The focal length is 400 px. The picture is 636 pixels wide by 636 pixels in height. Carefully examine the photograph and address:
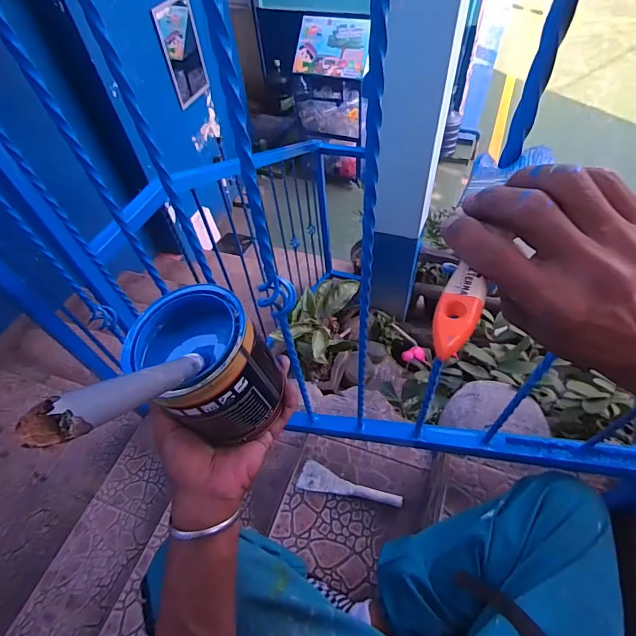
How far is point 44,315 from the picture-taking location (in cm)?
104.8

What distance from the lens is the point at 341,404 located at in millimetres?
1050

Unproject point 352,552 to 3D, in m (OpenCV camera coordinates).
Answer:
(0.073, 0.505, 0.853)

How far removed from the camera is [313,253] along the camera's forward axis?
7.816 feet

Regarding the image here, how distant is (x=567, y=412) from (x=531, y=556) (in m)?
0.603

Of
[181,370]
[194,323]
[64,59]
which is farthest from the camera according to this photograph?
[64,59]

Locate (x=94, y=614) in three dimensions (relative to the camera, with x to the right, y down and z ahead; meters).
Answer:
(-0.632, 0.837, 1.119)

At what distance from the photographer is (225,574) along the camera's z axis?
0.352 m

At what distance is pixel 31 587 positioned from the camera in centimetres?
119.7

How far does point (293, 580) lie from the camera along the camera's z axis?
46.5 cm

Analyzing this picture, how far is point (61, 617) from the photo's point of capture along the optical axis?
1.131 m

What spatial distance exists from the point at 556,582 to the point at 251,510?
0.748m

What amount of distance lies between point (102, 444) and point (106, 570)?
0.539 metres

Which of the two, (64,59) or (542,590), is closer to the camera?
(64,59)

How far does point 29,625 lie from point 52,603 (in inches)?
2.71

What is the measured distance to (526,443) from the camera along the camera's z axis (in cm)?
66.4

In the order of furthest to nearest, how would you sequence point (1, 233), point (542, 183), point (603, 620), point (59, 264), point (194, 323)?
point (1, 233) → point (59, 264) → point (603, 620) → point (194, 323) → point (542, 183)

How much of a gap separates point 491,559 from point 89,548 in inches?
47.04

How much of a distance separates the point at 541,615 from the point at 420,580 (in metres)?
0.168

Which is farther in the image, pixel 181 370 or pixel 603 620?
pixel 603 620

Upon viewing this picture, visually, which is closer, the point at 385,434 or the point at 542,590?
the point at 542,590

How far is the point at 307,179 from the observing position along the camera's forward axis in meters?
2.053

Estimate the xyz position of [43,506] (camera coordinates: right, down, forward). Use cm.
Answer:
(-102.9, 70.6, 148.7)
